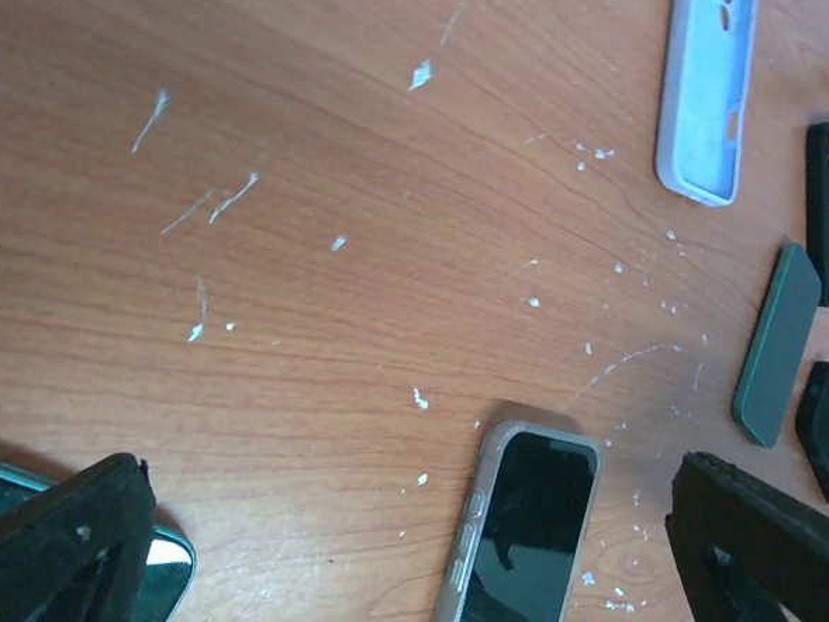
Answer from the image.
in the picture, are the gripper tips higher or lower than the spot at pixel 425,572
higher
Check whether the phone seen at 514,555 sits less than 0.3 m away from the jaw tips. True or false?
true
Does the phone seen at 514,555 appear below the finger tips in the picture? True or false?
true
